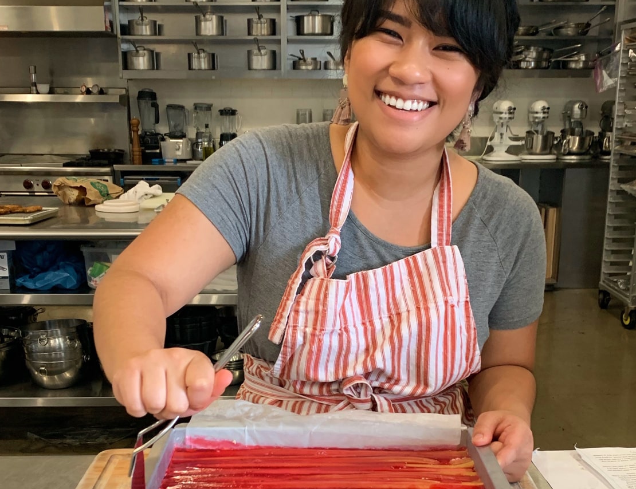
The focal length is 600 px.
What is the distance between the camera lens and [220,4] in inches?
174

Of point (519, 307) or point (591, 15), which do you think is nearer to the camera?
point (519, 307)

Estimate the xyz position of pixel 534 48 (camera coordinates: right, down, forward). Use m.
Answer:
(1.63, -1.48, 4.56)

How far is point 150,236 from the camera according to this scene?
100cm

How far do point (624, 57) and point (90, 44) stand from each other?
4047 millimetres

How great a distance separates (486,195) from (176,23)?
4.47m

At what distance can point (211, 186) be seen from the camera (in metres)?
1.06

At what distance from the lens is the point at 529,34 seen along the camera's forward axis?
4533 millimetres

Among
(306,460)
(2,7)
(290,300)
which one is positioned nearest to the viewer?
(306,460)

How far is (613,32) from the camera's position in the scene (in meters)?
4.76

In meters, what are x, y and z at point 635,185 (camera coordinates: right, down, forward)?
(2.03, -0.38, 3.89)

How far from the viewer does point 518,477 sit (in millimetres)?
908

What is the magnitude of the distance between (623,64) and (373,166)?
347 cm

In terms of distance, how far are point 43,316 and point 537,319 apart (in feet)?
9.65

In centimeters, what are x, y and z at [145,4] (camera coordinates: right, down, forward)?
(-131, -182, 450)

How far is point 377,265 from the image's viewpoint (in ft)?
3.70

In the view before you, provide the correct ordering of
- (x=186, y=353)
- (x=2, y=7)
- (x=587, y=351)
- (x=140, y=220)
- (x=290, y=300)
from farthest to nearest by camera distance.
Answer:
(x=2, y=7), (x=587, y=351), (x=140, y=220), (x=290, y=300), (x=186, y=353)

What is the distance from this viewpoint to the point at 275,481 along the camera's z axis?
0.80 meters

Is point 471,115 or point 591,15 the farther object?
point 591,15

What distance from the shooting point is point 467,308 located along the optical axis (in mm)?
1082

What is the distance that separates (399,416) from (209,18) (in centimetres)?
424

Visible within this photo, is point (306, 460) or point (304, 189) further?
point (304, 189)

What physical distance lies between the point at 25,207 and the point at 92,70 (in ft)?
9.58
